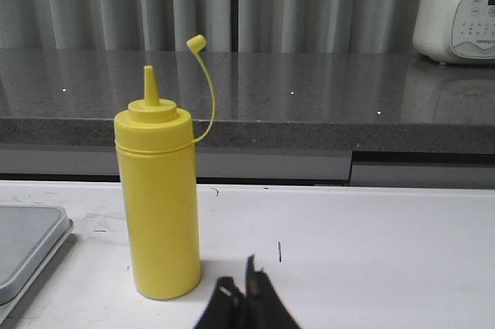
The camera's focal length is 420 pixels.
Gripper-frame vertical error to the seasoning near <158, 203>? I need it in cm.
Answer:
It's 5.9cm down in the gripper's frame.
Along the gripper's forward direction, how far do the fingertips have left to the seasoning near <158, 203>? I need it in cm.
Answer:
22.1cm.
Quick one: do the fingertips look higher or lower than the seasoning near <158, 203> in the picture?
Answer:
In the picture, the fingertips appear lower than the seasoning near <158, 203>.
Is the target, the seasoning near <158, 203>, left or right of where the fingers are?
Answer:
The answer is left.
